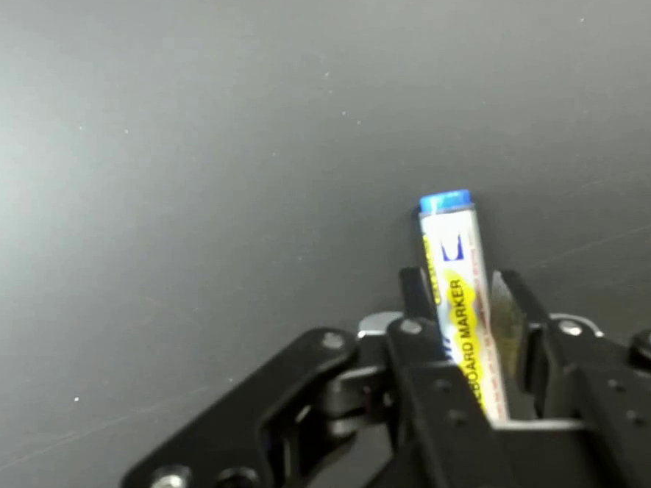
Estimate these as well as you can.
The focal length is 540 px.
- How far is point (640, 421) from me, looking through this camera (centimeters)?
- Approximately 8 centimeters
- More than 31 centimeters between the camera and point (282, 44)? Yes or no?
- No
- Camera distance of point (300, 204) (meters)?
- Approximately 0.19 meters
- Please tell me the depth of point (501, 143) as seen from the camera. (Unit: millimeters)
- Approximately 190 millimeters
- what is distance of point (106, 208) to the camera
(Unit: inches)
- Approximately 7 inches
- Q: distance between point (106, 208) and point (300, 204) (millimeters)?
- Approximately 65 millimeters
